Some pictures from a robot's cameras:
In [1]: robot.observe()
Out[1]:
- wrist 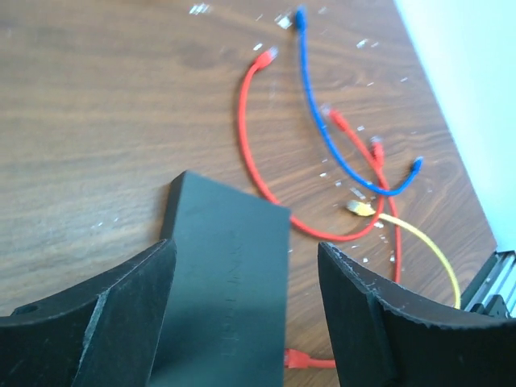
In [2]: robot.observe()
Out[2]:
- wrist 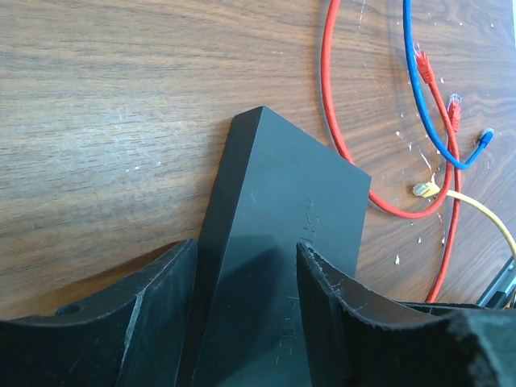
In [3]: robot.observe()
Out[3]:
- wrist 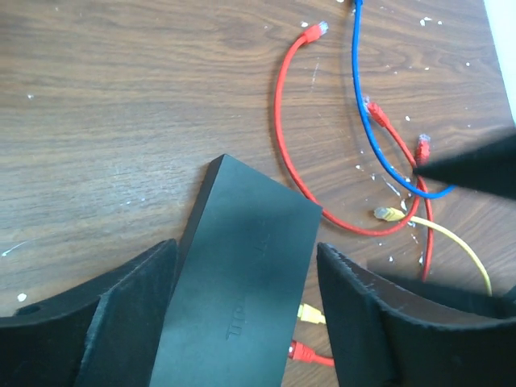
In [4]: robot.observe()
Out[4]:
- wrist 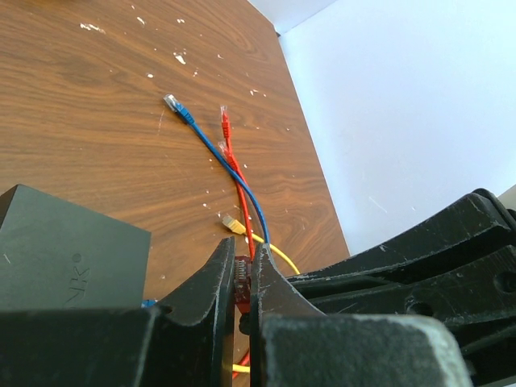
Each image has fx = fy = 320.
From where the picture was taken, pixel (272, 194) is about 52.1 cm away.
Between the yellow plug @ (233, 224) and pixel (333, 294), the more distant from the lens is the yellow plug @ (233, 224).
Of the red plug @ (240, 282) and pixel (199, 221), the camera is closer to the red plug @ (240, 282).
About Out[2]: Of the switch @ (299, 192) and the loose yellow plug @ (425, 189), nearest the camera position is the switch.
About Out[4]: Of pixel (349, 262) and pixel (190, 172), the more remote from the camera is pixel (190, 172).
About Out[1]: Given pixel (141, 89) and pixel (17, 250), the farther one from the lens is pixel (141, 89).
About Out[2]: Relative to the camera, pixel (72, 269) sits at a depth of 12.0 cm.
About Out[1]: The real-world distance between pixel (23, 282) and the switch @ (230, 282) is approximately 11.7 cm.
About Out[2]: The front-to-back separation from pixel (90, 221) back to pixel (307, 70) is 8.3 cm.
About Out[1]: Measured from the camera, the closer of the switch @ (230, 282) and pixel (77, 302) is pixel (77, 302).
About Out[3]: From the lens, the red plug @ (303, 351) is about 24.6 cm away.
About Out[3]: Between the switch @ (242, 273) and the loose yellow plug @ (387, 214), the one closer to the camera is the switch.
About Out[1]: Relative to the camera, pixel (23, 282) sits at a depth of 16.6 cm.
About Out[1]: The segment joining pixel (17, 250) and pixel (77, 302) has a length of 12.7 cm.
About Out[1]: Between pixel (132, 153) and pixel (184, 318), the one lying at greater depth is pixel (132, 153).
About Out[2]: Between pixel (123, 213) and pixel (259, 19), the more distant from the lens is pixel (259, 19).
